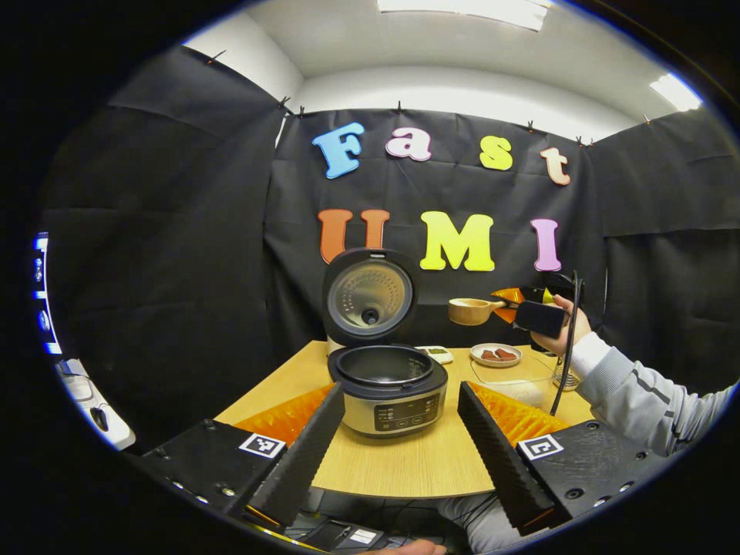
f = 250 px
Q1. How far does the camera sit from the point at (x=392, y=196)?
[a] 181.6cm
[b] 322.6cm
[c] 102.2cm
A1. [c]

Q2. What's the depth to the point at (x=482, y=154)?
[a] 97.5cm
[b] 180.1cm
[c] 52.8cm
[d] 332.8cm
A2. [a]

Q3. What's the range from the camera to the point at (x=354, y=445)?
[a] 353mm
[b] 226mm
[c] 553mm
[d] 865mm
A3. [a]

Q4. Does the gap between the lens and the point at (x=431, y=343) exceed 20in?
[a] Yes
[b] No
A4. [a]

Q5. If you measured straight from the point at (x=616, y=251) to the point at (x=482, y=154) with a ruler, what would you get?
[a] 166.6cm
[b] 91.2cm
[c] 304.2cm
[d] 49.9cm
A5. [b]

